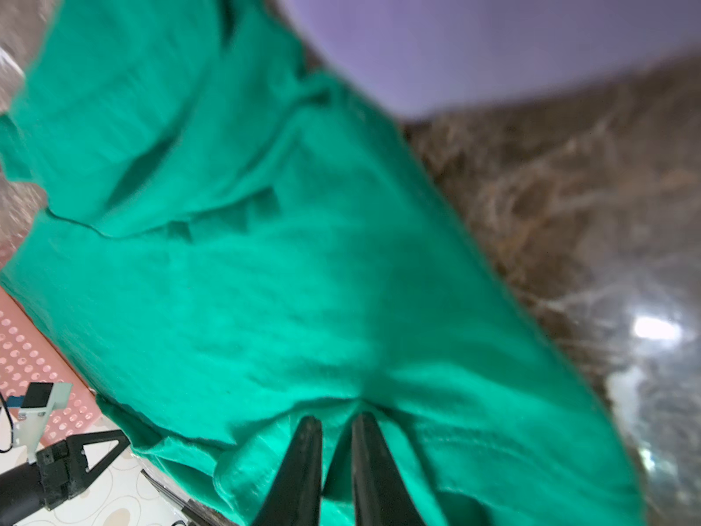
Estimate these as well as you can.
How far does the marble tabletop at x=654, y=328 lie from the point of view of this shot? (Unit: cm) 6.4
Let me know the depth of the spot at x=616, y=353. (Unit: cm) 7.0
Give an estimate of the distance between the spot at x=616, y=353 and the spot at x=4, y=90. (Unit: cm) 26.2
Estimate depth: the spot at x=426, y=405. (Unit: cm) 9.9
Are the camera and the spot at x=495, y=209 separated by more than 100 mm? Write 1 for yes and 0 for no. 0
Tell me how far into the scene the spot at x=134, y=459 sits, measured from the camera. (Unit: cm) 72.2
